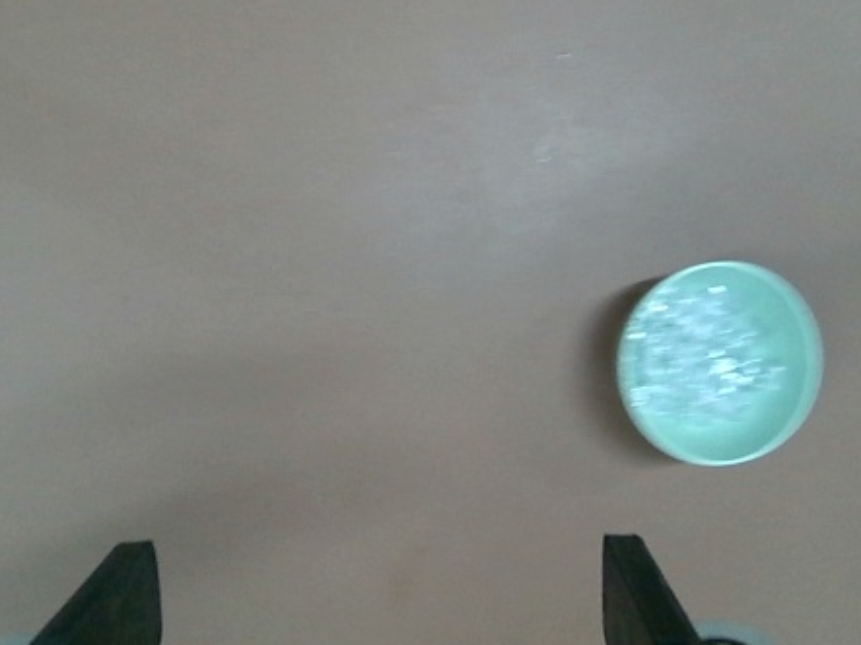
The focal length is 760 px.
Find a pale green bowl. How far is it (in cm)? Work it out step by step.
Pixel: (688, 434)
Edges: (621, 388), (819, 339)
Size in the image = √((819 − 621)² + (388 − 339)²) = 204 px
True size ≈ 13.7 cm
Depth = focal length × true size ÷ size in the image = 760 × 13.7 ÷ 204 = 51.0 cm
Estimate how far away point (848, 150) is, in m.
0.56
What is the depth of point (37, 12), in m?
0.49
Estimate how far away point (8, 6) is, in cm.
49.3
